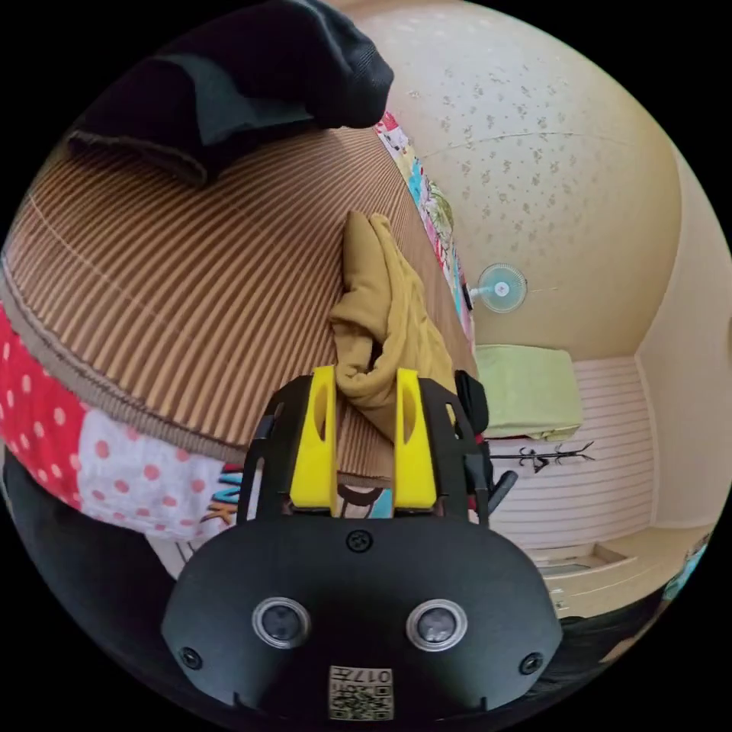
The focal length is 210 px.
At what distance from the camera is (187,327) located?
91 millimetres

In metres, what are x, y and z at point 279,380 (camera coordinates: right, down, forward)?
(-0.064, 0.006, 0.144)

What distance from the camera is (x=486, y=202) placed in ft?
3.449

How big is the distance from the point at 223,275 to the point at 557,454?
8.832ft

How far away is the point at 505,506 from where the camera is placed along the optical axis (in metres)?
1.814

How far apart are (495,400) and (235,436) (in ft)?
7.649

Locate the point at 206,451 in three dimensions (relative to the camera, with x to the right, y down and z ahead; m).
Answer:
(-0.092, 0.044, 0.095)

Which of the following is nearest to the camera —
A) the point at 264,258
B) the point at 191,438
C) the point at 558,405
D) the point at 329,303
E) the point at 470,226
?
the point at 191,438

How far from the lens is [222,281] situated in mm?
109

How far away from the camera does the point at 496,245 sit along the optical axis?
1301mm

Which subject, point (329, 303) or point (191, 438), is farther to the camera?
point (329, 303)

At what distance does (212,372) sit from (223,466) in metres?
0.055

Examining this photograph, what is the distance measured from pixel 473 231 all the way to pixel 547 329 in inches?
53.66

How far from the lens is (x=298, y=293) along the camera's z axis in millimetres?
166

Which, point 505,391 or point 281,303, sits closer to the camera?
point 281,303

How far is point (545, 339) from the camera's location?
1918mm

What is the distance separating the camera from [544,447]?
5.858 feet

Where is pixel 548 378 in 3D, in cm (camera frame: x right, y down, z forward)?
(191.0, 6.1, 185.4)

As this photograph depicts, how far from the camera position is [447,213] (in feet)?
3.284

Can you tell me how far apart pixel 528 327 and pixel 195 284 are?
2.526 meters

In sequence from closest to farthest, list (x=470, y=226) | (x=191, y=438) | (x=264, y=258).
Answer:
(x=191, y=438), (x=264, y=258), (x=470, y=226)

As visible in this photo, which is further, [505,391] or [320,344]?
[505,391]

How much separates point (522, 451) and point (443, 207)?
233.7 cm
